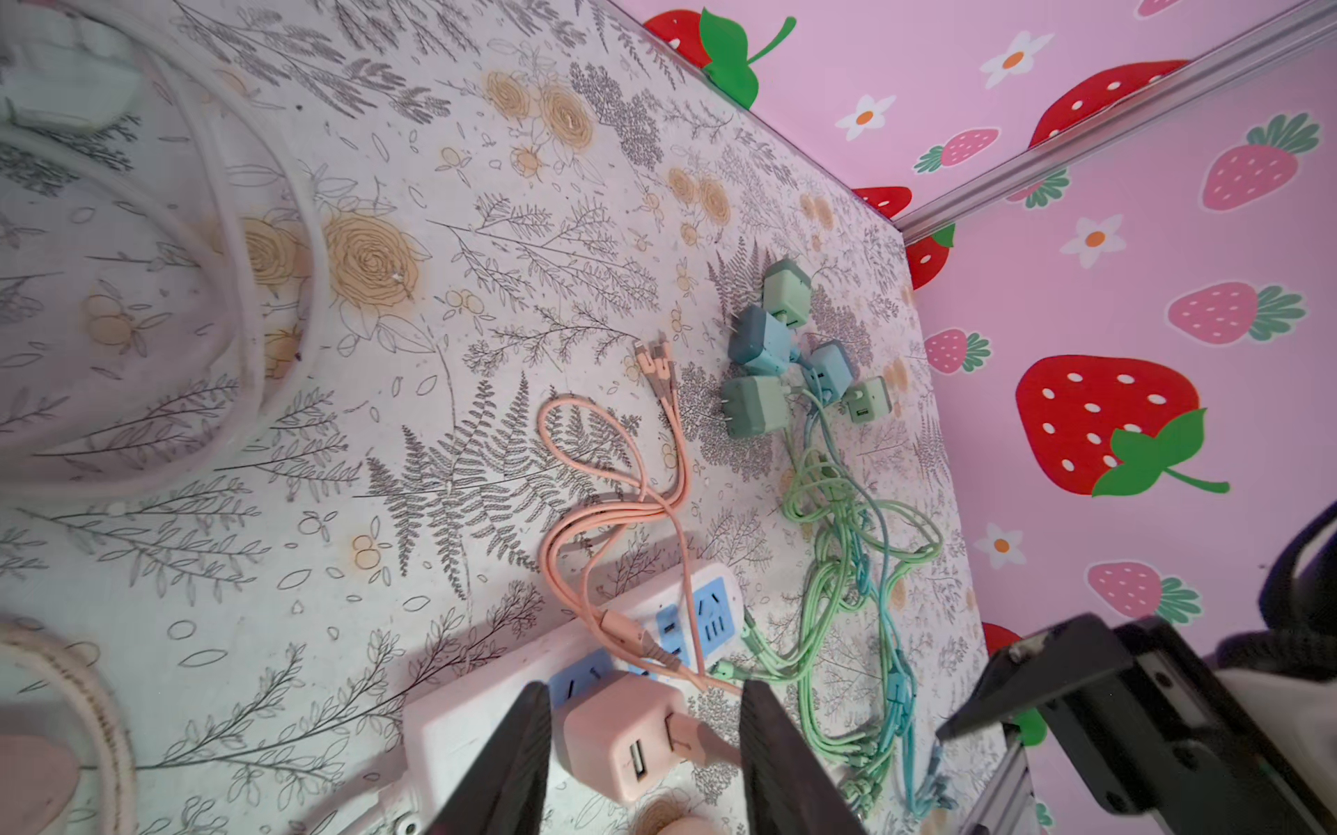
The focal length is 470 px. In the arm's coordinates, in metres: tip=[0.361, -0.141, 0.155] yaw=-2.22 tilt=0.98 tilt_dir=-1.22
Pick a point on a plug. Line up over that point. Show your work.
Plug: at (610, 732)
Going straight down, the gripper lands at: (429, 650)
Offset right in the picture ≈ 0.048 m
Offset up in the picture ≈ -0.025 m
Picture right, in the arm's axes = (cos(yaw), sin(yaw)) = (cos(-2.22), sin(-2.22)) = (-0.605, -0.797)
Picture up, in the arm's axes = (-sin(yaw), cos(yaw)) = (0.797, -0.605)
Move = offset right × picture right + offset up × picture up = 0.048 × (-0.605, -0.797) + (-0.025) × (0.797, -0.605) = (-0.049, -0.023) m
New position = tip + move = (0.361, -0.141) + (-0.049, -0.023) = (0.312, -0.164) m
Length of the move = √((-0.049)² + (-0.023)²) = 0.054 m
Lined up to begin with (within 0.02 m)? 0.054 ≥ 0.02, so no
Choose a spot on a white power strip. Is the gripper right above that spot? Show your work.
White power strip: at (452, 720)
Going straight down, the gripper lands at: (429, 650)
Offset right in the picture ≈ 0.004 m
Offset up in the picture ≈ -0.021 m
Picture right, in the arm's axes = (cos(yaw), sin(yaw)) = (cos(-2.22), sin(-2.22)) = (-0.605, -0.797)
Picture up, in the arm's axes = (-sin(yaw), cos(yaw)) = (0.797, -0.605)
Move = offset right × picture right + offset up × picture up = 0.004 × (-0.605, -0.797) + (-0.021) × (0.797, -0.605) = (-0.019, 0.010) m
New position = tip + move = (0.361, -0.141) + (-0.019, 0.010) = (0.342, -0.131) m
Length of the move = √((-0.019)² + 0.010²) = 0.021 m
Lined up (within 0.02 m)? 0.021 ≥ 0.02, so no
